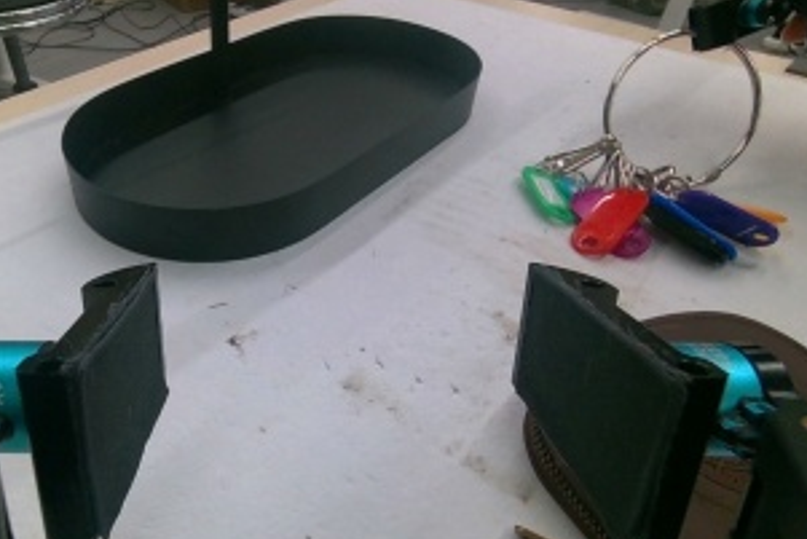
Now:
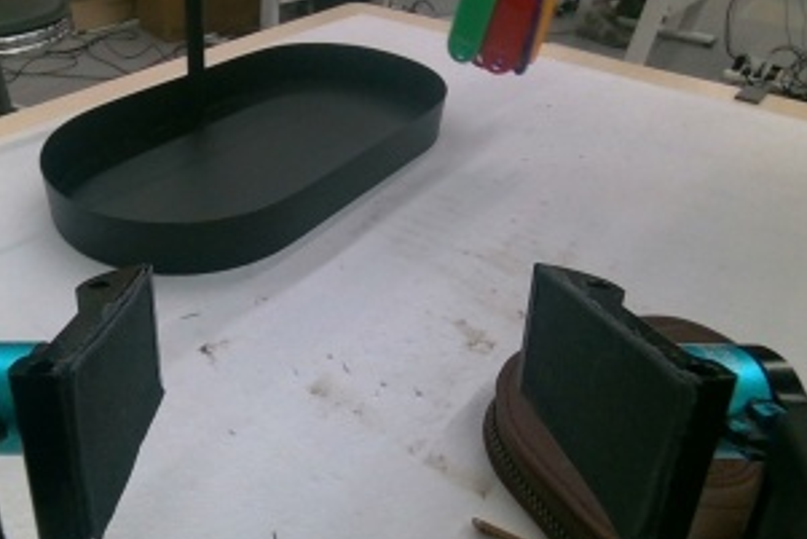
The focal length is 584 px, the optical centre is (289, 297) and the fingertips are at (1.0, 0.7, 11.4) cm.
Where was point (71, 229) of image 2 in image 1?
[93, 213]
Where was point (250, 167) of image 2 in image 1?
[276, 148]
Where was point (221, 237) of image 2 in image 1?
[247, 223]
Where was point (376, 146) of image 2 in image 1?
[408, 125]
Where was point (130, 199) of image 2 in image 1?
[153, 183]
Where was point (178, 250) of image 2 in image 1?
[203, 237]
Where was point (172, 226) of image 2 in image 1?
[199, 212]
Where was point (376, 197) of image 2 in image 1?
[408, 179]
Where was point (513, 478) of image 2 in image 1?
[558, 484]
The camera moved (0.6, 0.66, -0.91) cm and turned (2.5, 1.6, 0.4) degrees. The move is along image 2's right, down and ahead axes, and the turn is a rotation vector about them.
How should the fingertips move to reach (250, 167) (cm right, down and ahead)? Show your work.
In image 1: (276, 148)
Lens distortion: small
Corrected for the turn = (276, 148) rotated by (-2.5, -1.6, -0.4) degrees = (259, 175)
Shift in x = 259 - 250 = 9 px, too small to triangulate
Estimated depth ≈ 36.6 cm
Right of the camera = (x - centre x) × depth / focal length = (250 - 289) × 36.6 / 584 = -2.4 cm
Down from the camera = (y - centre y) × depth / focal length = (167 - 297) × 36.6 / 584 = -8.1 cm
From the fingertips = (right, down, depth) - fingertips = (-2.4, -8.1, 36.6) - (1.0, 0.7, 11.4) = (-3.4, -8.8, 25.2) cm
Would closing now pinch that exact spot? no
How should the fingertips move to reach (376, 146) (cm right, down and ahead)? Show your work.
In image 1: (408, 125)
Lens distortion: small
Corrected for the turn = (408, 125) rotated by (-2.5, -1.6, -0.4) degrees = (389, 152)
Shift in x = 389 - 376 = 13 px
Pixels from centre = 389 - 289 = 100 px
Depth = (focal length × move right - pixels from centre × move ahead) / shift = (584 × 0.6 - 100 × (-0.91)) / 13 = (350.4 - (-91)) / 13 = 441.4 / 13 = 34.0 cm
Right of the camera = (x - centre x) × depth / focal length = (376 - 289) × 34.0 / 584 = 5.1 cm
Down from the camera = (y - centre y) × depth / focal length = (146 - 297) × 34.0 / 584 = -8.8 cm
From the fingertips = (right, down, depth) - fingertips = (5.1, -8.8, 34.0) - (1.0, 0.7, 11.4) = (4.1, -9.5, 22.6) cm
Would closing now pinch that exact spot? no
